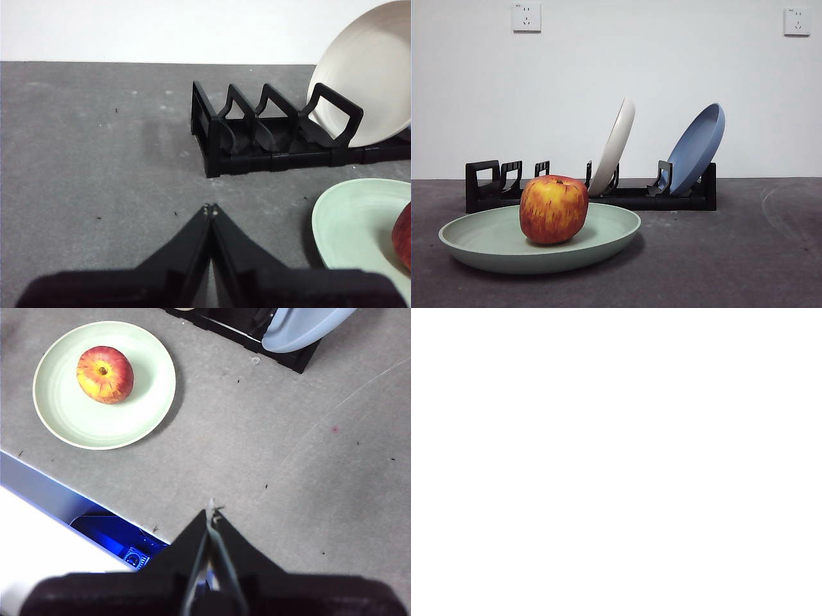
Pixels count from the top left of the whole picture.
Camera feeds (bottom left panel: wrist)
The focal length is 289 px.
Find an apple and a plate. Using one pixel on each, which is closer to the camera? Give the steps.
Apple: pixel (104, 374), depth ≈ 37.1 cm
Plate: pixel (135, 398), depth ≈ 42.4 cm
Compare the depths: 37.1 < 42.4
Answer: apple
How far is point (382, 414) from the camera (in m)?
0.432
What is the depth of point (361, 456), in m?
0.417
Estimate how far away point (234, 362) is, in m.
0.449
